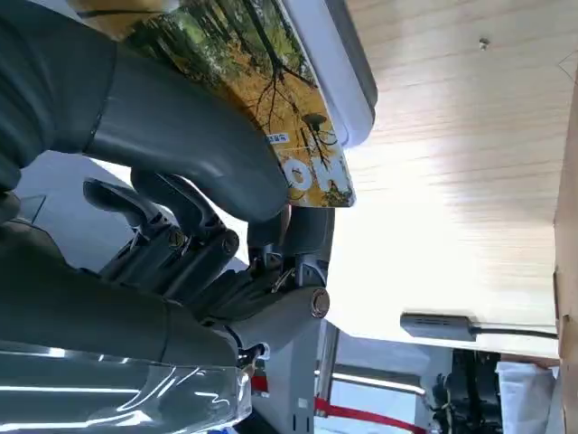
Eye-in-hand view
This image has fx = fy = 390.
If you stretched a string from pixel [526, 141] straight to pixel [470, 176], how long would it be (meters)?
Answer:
My estimate is 0.033m.
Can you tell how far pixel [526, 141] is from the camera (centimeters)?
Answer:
About 15.6cm.
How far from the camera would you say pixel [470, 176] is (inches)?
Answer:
Its depth is about 7.3in.
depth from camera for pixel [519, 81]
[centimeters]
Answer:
Its depth is about 13.1cm.
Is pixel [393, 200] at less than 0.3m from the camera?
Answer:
yes
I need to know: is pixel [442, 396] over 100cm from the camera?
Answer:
yes
